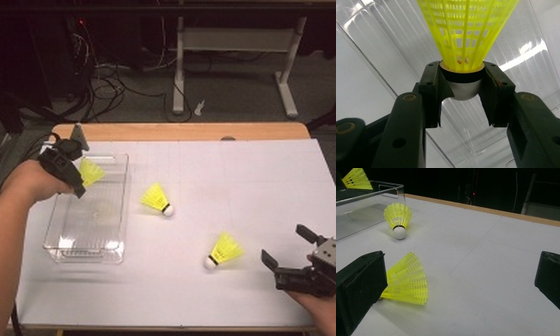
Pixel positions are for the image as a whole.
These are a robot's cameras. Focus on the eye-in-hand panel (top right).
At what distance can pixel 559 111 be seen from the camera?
21.0 centimetres

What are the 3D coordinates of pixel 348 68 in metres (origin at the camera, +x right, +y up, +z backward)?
(-0.111, 0.018, -0.173)

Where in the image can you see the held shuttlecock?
[465, 38]

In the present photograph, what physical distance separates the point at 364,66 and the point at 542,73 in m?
0.217

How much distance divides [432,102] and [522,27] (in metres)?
0.151

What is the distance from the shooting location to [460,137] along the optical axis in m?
0.210

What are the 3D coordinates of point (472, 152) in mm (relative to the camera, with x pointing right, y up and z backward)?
(35, -99, -219)

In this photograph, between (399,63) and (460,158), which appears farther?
(460,158)

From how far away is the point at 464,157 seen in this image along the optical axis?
22.1cm

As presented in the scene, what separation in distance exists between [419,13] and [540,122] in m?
0.151

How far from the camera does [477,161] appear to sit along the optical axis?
225 millimetres

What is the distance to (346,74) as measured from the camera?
17.4 cm

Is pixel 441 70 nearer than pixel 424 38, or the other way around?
pixel 441 70

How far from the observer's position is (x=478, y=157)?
0.223 metres

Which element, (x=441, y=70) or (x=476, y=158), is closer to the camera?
(x=441, y=70)

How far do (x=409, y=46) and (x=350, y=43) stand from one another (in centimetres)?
6.3

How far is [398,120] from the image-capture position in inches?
2.42

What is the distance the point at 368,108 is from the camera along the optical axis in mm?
188
